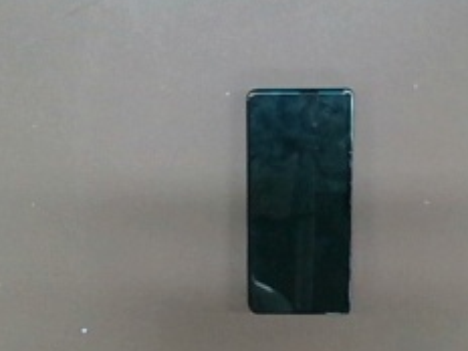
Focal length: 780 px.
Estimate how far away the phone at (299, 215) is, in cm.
54.0
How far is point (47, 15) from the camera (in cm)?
52.7
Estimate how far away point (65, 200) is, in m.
0.546
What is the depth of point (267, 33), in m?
0.528
